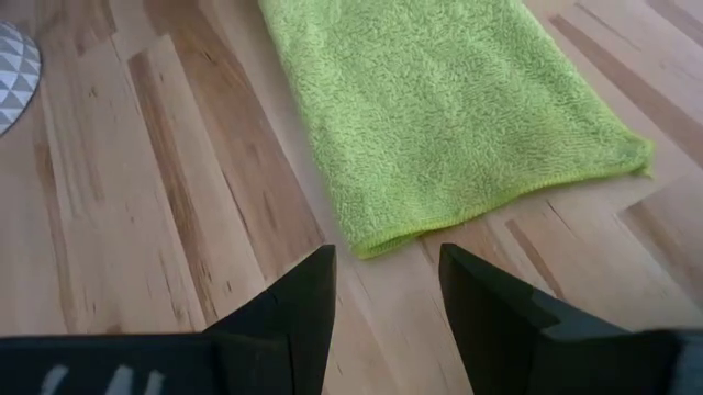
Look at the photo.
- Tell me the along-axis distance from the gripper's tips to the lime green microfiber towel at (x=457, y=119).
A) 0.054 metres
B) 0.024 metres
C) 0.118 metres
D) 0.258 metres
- C
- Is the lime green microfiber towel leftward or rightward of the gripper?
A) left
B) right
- B
